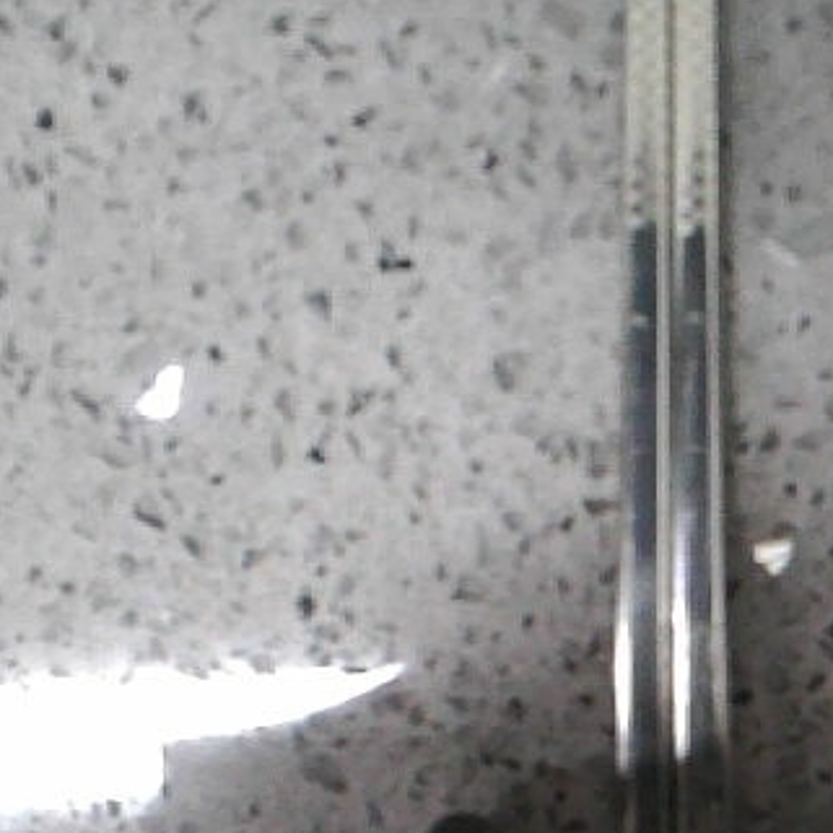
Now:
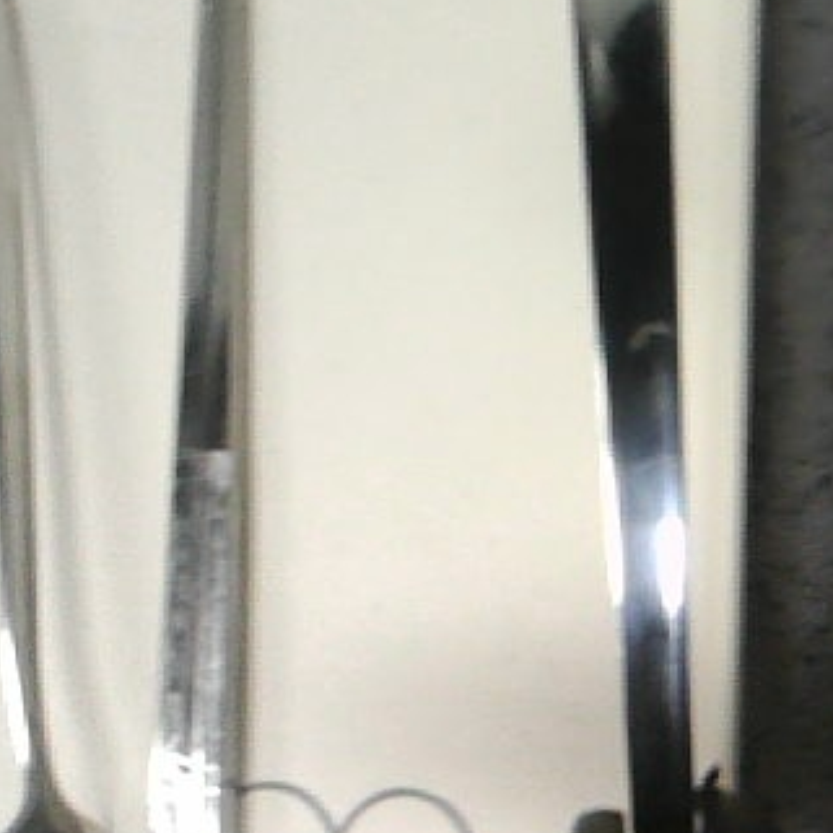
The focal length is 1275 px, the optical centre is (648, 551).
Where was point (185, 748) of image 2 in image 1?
out of view
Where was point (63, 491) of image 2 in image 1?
out of view
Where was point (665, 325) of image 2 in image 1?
moved
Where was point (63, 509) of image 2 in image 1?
out of view
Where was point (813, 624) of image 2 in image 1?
out of view
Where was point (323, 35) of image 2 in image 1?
out of view
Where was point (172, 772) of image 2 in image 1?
out of view
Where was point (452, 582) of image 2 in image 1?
out of view
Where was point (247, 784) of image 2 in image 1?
out of view
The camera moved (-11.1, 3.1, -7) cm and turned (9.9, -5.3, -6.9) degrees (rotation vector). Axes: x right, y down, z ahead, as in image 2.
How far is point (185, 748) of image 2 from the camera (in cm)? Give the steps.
Same point in image 1: out of view, so can't triangulate
Depth ≈ 20.6 cm
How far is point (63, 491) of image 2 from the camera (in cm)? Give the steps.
Same point in image 1: out of view, so can't triangulate
Depth ≈ 20.9 cm
